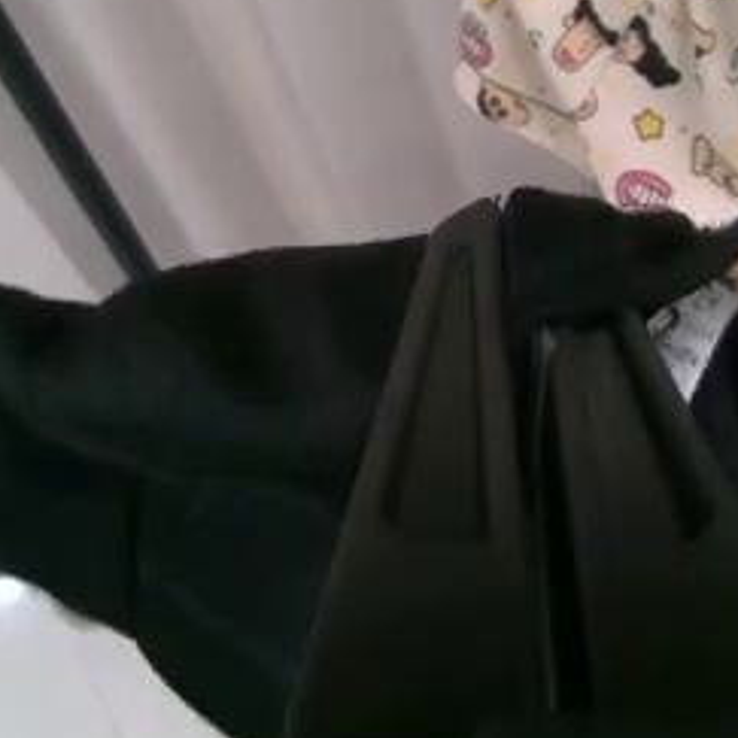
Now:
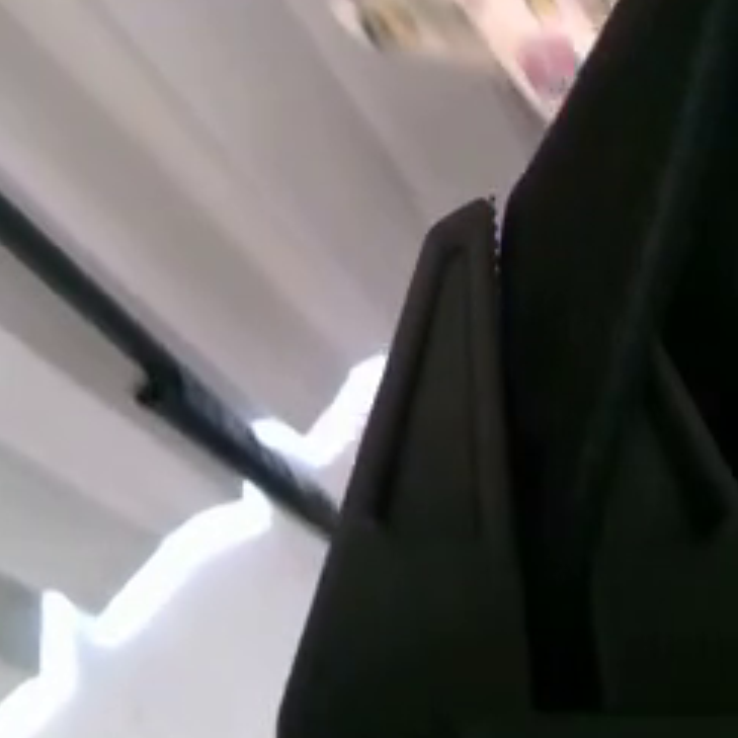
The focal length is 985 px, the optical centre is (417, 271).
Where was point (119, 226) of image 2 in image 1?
[202, 205]
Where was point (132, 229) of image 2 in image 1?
[212, 211]
